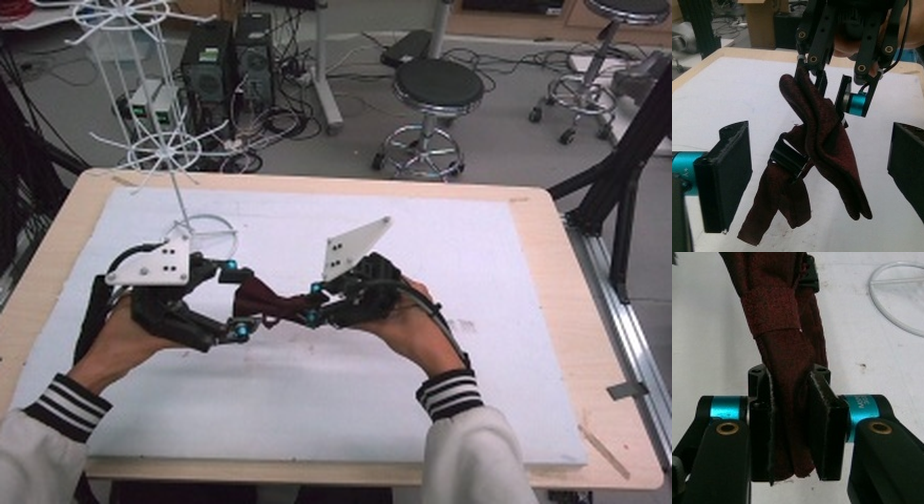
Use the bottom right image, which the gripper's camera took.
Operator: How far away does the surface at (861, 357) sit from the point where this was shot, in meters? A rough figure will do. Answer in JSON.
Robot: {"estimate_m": 0.31}
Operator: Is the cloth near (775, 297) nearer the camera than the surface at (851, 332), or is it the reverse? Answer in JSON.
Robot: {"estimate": "cloth near (775, 297)"}
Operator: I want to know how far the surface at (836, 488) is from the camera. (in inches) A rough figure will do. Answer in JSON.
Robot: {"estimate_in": 9}
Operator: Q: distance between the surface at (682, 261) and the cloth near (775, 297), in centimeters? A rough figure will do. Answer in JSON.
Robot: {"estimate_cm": 30}
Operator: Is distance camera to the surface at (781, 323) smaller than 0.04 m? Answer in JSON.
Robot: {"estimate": false}
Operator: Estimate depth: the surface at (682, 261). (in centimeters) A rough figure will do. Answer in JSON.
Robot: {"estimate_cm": 34}
